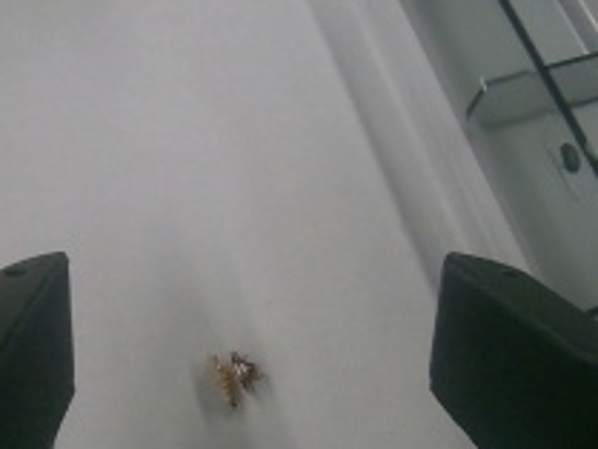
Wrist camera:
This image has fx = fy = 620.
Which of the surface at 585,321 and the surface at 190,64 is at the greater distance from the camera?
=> the surface at 190,64
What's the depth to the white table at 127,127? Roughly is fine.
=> 18 cm
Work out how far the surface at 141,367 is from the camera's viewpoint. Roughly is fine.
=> 15 cm
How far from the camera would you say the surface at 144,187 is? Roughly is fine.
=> 17 cm
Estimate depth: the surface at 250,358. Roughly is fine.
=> 16 cm
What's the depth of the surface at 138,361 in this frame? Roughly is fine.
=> 15 cm
